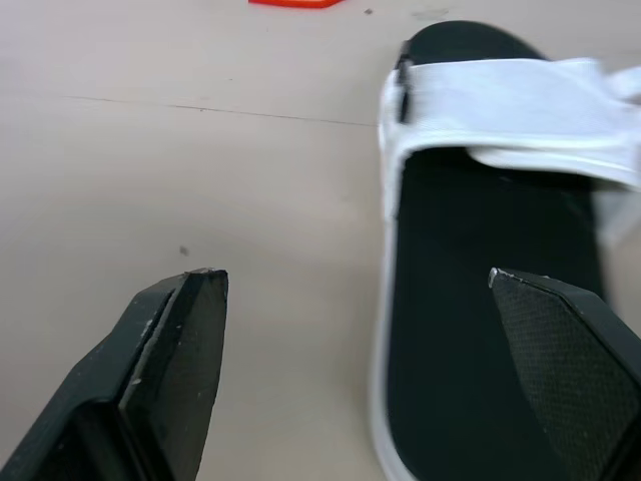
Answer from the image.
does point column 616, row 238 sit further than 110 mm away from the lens Yes.
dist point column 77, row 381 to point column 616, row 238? 204 mm.
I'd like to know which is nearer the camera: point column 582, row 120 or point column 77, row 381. Point column 77, row 381.
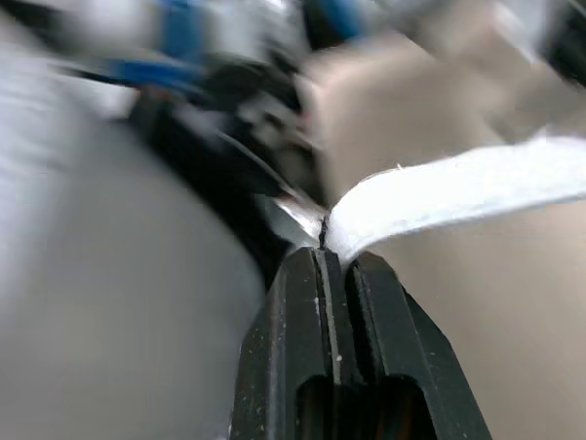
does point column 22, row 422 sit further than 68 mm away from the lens Yes.
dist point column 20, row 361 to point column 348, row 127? 259 mm.
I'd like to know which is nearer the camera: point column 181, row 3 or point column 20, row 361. Point column 20, row 361.
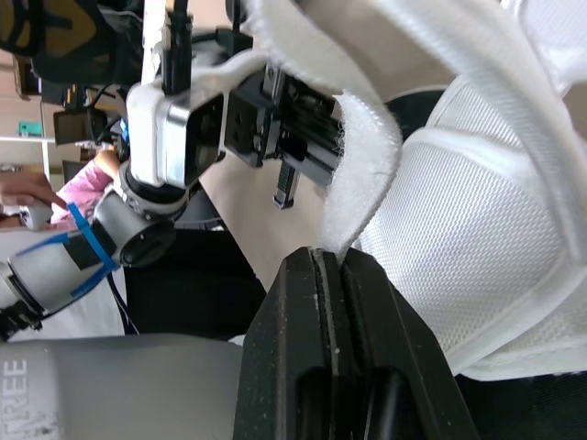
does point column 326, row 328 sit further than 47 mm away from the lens Yes.
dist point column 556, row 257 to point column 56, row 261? 358 mm.
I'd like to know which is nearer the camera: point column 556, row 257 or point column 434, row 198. Point column 556, row 257.
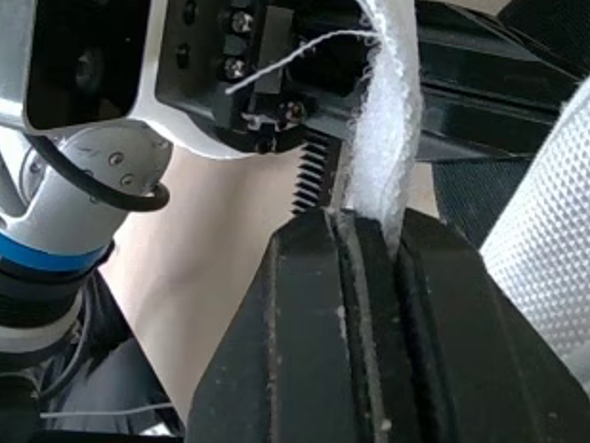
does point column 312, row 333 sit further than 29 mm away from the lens Yes.
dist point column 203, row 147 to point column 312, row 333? 129 mm.
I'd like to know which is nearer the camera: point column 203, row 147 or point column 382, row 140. Point column 382, row 140.
